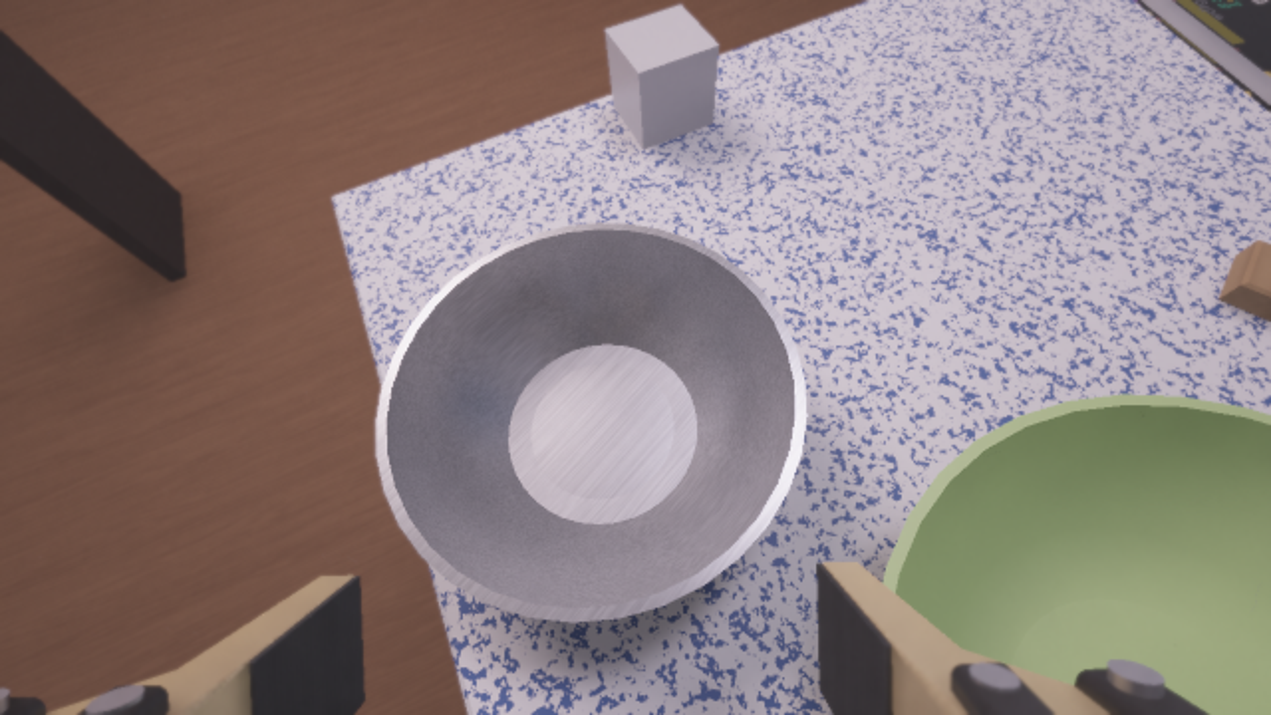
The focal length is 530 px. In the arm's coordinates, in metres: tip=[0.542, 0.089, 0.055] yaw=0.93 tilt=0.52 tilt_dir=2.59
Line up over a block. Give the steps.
Block: pixel (662, 74)
Where the gripper would land: (623, 636)
Offset right in the picture: about 0.022 m
Offset up in the picture: about 0.213 m
Picture right, in the arm's axes = (cos(yaw), sin(yaw)) = (cos(0.93), sin(0.93)) = (0.598, 0.802)
Picture up, in the arm's axes = (-sin(yaw), cos(yaw)) = (-0.802, 0.598)
Move = offset right * picture right + offset up * picture up = 0.022 * (0.598, 0.802) + 0.213 * (-0.802, 0.598) = (-0.158, 0.145) m
Target = tip + move = (0.542, 0.089) + (-0.158, 0.145) = (0.384, 0.234) m
Distance to move = sqrt((-0.158)^2 + 0.145^2) = 0.214 m
Lined up to begin with (within 0.02 m)? 0.214 >= 0.02, so no
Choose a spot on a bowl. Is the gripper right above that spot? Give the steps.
Bowl: pixel (590, 422)
Where the gripper would land: (623, 636)
Offset right in the picture: about -0.010 m
Offset up in the picture: about 0.067 m
Picture right, in the arm's axes = (cos(yaw), sin(yaw)) = (cos(0.93), sin(0.93)) = (0.598, 0.802)
Picture up, in the arm's axes = (-sin(yaw), cos(yaw)) = (-0.802, 0.598)
Move = offset right * picture right + offset up * picture up = -0.010 * (0.598, 0.802) + 0.067 * (-0.802, 0.598) = (-0.060, 0.032) m
Target = tip + move = (0.542, 0.089) + (-0.060, 0.032) = (0.482, 0.121) m
Distance to move = sqrt((-0.060)^2 + 0.032^2) = 0.068 m
Lined up (within 0.02 m)? 0.068 >= 0.02, so no
